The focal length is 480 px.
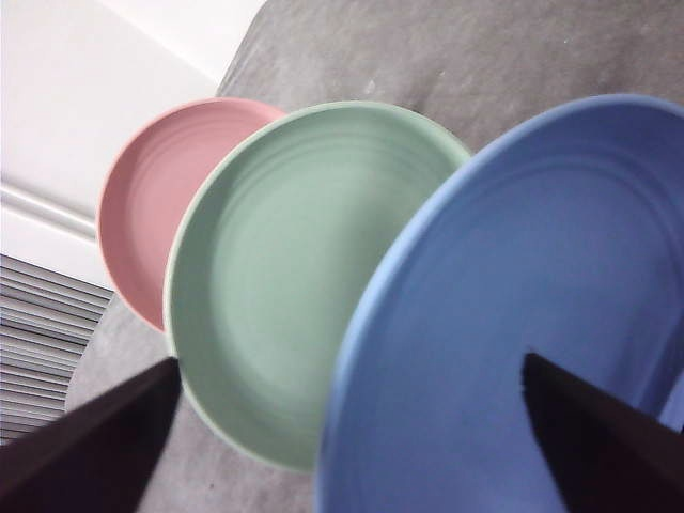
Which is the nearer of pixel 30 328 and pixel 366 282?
pixel 366 282

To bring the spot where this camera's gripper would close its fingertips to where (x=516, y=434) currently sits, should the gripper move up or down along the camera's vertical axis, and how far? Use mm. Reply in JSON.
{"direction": "down", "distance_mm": 33}

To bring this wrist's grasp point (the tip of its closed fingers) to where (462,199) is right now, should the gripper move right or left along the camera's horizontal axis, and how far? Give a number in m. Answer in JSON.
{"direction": "right", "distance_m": 0.028}

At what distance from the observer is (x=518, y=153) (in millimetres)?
127

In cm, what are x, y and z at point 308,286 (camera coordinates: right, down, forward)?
(-2.3, 1.7, 26.4)

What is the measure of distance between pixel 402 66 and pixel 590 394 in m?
0.446

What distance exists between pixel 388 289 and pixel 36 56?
144.8cm

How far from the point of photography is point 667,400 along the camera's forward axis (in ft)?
0.645

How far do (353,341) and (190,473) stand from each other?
45.0 centimetres

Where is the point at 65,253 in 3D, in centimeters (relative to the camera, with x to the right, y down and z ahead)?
(-81.5, -0.4, 138.6)

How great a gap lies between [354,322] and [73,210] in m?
1.481

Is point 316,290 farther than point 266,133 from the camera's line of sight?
Yes

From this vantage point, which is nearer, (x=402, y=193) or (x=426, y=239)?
(x=426, y=239)

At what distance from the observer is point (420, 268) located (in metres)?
0.128

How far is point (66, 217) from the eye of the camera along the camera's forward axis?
4.463 feet

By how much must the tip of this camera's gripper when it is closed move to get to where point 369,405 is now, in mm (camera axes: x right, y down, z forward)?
(4, 10, 3)

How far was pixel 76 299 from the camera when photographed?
143.7 centimetres

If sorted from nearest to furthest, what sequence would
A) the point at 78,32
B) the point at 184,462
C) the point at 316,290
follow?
1. the point at 316,290
2. the point at 184,462
3. the point at 78,32

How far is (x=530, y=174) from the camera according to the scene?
0.449ft

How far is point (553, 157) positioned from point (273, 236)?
15.1 centimetres

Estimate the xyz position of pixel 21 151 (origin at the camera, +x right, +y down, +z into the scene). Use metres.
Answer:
(-0.856, -0.271, 1.259)

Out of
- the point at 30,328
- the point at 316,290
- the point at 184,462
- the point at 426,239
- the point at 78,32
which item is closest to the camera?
the point at 426,239

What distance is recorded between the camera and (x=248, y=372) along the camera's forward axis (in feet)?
0.831

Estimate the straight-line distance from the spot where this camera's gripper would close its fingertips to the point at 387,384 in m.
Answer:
0.014

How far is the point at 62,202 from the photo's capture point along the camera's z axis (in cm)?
134.5

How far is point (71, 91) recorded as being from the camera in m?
1.275

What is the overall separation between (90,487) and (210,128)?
0.329 m
